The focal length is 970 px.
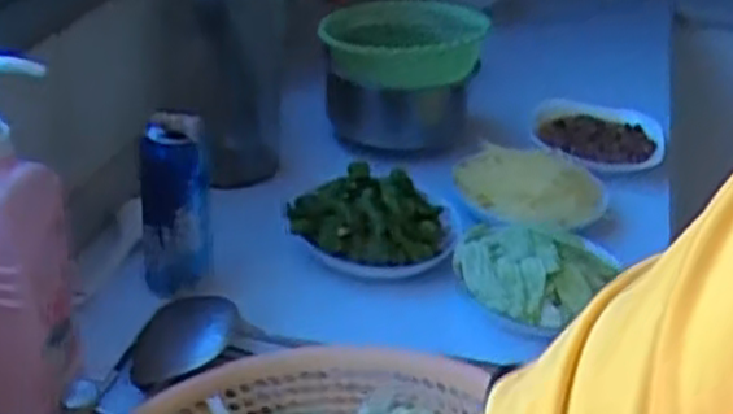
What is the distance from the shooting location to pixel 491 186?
3.338 ft

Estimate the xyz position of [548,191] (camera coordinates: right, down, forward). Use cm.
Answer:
(19.6, -1.7, 105.2)

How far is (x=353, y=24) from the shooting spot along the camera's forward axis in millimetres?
1166

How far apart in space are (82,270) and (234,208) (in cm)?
19.5

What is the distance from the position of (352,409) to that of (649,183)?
1.683ft

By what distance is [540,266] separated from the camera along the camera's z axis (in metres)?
0.895

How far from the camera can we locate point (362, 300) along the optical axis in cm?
90.0

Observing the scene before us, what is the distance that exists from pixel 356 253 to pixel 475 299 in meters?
0.121

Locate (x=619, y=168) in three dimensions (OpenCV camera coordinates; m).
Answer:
(0.293, -0.045, 1.131)

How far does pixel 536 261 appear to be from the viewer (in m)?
0.896

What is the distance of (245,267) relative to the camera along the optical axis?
91.4 cm

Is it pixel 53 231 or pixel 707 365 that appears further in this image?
pixel 53 231

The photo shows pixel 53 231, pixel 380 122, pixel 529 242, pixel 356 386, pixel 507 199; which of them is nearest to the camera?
pixel 53 231

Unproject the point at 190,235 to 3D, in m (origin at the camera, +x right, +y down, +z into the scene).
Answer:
(-0.164, 0.027, 0.897)

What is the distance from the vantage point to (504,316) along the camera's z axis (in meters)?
0.871

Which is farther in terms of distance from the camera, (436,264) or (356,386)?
(436,264)

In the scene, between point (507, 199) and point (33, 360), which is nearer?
point (33, 360)

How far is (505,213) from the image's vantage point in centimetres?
101.8

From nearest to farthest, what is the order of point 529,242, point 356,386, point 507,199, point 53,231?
point 53,231 < point 356,386 < point 529,242 < point 507,199

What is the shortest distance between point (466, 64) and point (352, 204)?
0.316m

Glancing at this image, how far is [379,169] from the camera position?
1.041m

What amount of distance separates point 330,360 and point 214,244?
0.641ft

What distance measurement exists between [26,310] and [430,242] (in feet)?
1.315
